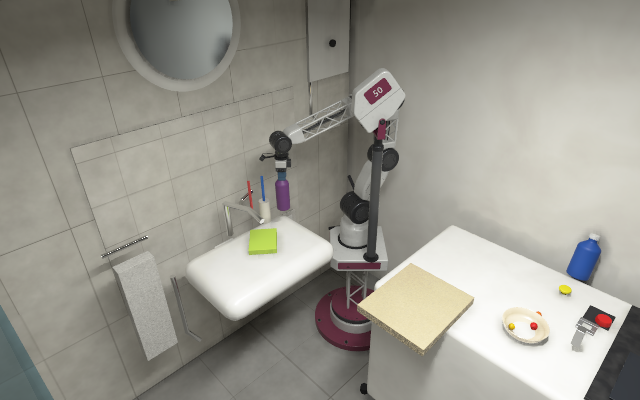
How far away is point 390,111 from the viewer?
1936 mm

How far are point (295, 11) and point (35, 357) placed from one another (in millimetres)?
2116

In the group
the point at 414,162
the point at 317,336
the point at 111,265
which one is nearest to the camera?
the point at 111,265

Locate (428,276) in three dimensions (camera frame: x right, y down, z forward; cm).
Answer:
(51.2, 36.1, 197.3)

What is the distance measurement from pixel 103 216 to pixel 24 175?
0.361 meters

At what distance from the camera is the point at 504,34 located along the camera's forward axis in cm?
194.2

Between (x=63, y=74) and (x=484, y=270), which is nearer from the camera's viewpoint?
(x=63, y=74)

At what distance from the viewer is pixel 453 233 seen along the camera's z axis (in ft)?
7.647

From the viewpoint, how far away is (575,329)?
5.717ft

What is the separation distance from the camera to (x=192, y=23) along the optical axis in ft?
6.041

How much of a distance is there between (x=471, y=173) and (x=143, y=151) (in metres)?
1.711

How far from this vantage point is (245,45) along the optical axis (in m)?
2.097

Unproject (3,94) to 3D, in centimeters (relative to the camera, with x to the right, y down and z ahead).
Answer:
(-112.2, -37.4, 148.2)

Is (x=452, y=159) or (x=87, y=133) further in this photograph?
(x=452, y=159)

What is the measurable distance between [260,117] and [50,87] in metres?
1.011

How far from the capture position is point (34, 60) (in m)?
1.510

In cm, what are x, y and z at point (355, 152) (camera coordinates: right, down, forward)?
(25.0, -33.4, 294.3)

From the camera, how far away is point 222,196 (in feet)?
7.655

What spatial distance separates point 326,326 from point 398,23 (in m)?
1.938

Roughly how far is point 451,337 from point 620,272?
919mm

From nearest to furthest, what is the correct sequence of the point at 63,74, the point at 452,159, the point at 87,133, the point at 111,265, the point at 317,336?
the point at 63,74 < the point at 87,133 < the point at 111,265 < the point at 452,159 < the point at 317,336

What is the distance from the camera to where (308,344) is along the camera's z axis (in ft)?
9.023

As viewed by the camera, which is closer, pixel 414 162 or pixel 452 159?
pixel 452 159
